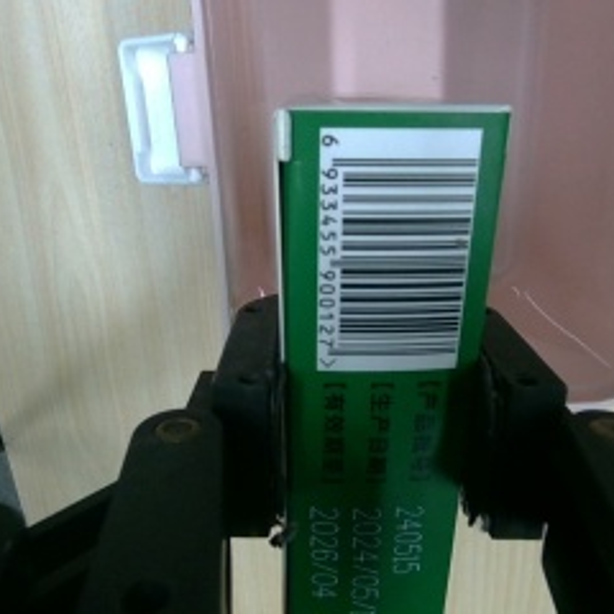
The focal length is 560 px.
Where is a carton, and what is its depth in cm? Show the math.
Location: (395, 269)
Edges: (282, 359), (477, 359)
Apparent size = 477 - 282 = 195 px
Physical size ≈ 2.8 cm
Distance from the camera = focal length × physical size / apparent size = 560 × 2.8 / 195 = 8.0 cm
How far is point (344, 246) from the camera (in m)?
0.072
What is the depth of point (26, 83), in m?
0.274
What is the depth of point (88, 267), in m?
0.308
